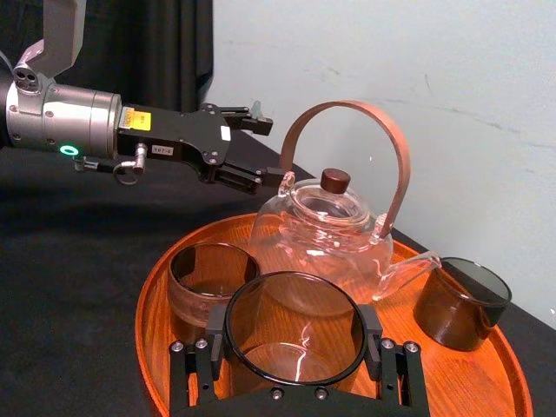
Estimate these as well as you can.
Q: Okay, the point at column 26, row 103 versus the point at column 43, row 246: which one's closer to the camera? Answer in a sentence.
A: I'd say the point at column 26, row 103.
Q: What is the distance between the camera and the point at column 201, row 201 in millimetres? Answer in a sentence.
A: The camera is 486 mm from the point at column 201, row 201.
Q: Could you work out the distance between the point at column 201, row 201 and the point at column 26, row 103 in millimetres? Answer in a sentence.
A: I get 248 mm.
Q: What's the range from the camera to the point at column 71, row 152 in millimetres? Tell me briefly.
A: 288 mm from the camera.
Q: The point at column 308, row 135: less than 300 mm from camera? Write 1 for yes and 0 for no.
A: 0
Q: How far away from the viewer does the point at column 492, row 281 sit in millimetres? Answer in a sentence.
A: It's 319 mm away.
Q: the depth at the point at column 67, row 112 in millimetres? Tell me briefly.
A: Somewhere near 273 mm.
